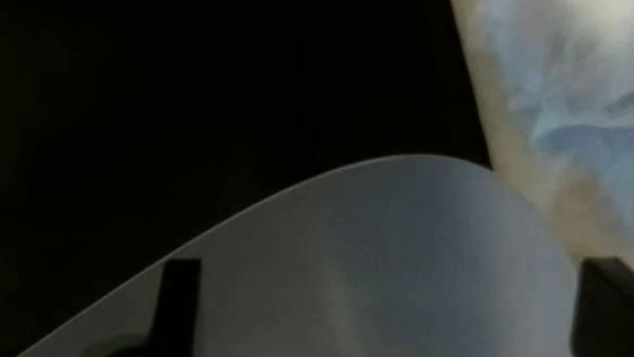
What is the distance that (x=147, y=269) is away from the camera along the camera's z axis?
0.971ft

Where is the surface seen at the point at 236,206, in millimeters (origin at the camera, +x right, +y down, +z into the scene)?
(-31, 11, 315)

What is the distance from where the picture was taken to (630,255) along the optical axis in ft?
1.25

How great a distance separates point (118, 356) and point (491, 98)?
0.27 metres

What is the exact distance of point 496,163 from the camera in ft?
1.22

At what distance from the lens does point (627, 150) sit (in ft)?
1.30

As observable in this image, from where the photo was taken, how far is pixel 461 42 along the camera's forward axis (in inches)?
14.25

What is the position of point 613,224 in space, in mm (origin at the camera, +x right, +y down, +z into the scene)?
(130, 21, 382)

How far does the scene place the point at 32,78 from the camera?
0.27 metres

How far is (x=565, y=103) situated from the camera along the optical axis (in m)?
0.38

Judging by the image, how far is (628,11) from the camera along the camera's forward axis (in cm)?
40.0

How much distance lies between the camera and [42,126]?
0.28 m

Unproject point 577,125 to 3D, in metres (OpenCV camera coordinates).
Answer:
(0.116, -0.024, 0.386)
